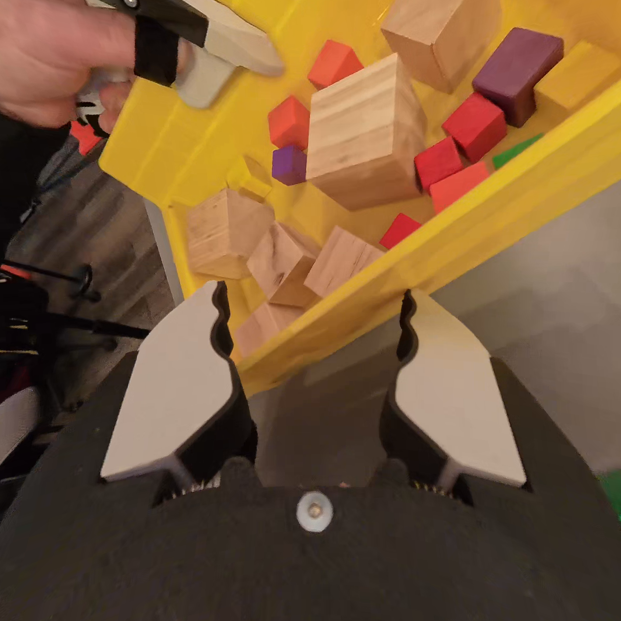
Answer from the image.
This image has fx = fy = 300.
What's the distance from my viewpoint to the surface at (99, 280)? A rough figure will do. 1.88 m
Camera distance of the surface at (402, 181)? A rough figure will do. 0.15 m
the depth at the surface at (297, 5)? A rough figure will do. 0.18 m
Work out whether the surface at (527, 153) or the surface at (495, 85) is the more distant one. the surface at (495, 85)
Along the viewing direction, how far away is the surface at (342, 210)? A rough figure will do. 0.20 m
